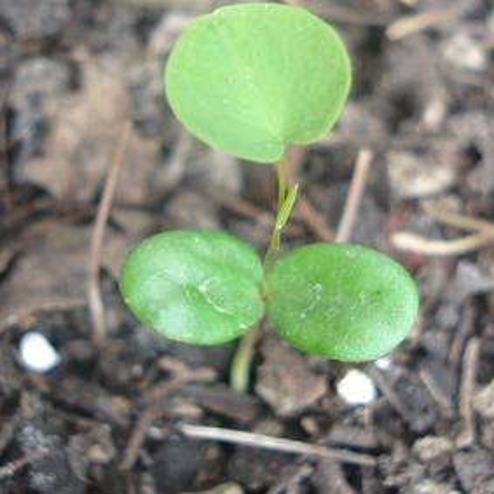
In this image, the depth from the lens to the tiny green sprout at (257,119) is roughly 0.112 meters.
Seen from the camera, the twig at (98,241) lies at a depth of 0.134 meters.
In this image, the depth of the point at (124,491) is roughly 0.118 meters.
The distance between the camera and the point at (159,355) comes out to 0.130 meters.
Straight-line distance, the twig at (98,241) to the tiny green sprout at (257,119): 0.033 meters.
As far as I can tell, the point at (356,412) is 0.123 meters from the camera.
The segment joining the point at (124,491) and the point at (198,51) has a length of 0.049 meters.
